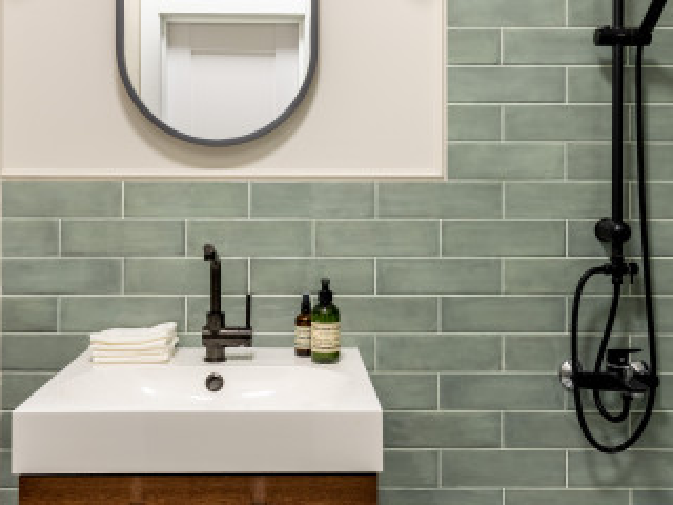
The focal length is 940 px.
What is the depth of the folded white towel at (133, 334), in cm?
193.3
